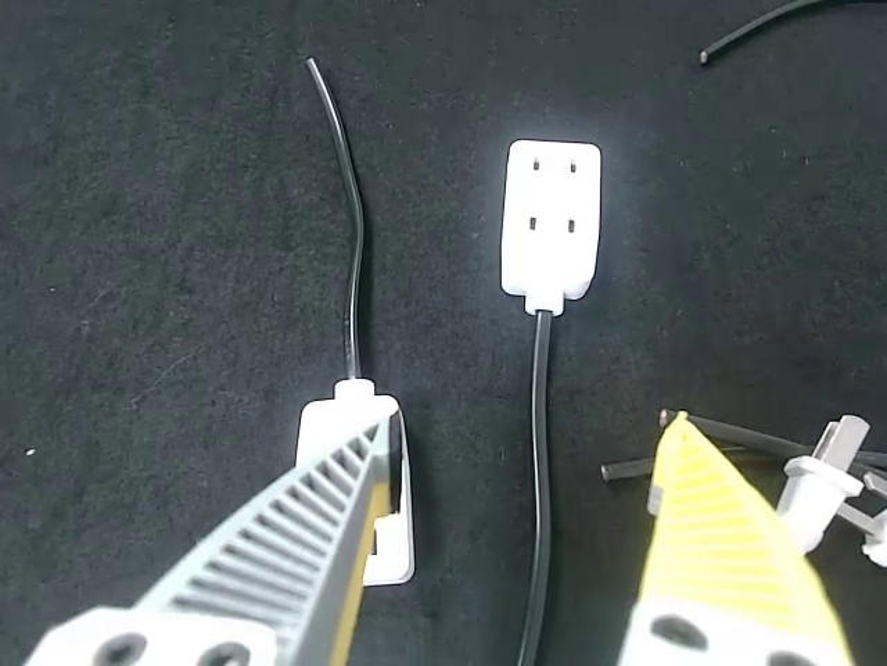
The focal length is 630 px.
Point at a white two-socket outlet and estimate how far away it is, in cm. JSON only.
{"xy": [552, 176], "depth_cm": 19.6}
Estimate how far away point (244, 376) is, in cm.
19.4
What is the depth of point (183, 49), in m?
0.244
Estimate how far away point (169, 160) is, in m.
0.224
